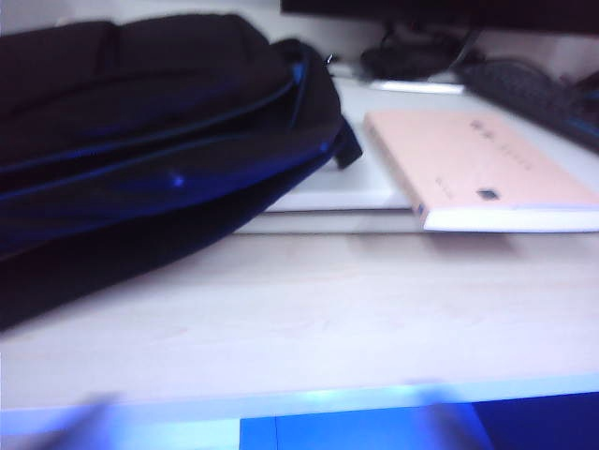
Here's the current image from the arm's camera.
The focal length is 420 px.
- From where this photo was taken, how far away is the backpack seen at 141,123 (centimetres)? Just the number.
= 24
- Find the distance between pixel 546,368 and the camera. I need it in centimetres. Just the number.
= 31
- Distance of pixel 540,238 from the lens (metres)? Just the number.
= 0.44
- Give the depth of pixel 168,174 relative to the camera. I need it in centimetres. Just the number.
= 24
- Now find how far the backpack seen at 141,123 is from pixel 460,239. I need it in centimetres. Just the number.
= 32
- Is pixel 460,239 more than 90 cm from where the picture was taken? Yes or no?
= no
